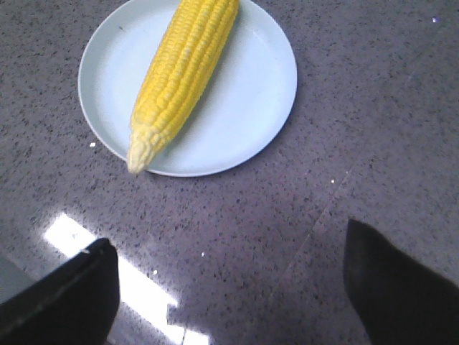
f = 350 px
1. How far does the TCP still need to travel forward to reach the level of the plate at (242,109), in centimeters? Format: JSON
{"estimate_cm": 21.4}
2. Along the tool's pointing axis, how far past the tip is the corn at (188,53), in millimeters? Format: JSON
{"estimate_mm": 193}
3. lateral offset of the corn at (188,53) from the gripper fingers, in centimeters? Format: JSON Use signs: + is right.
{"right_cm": -3.4}
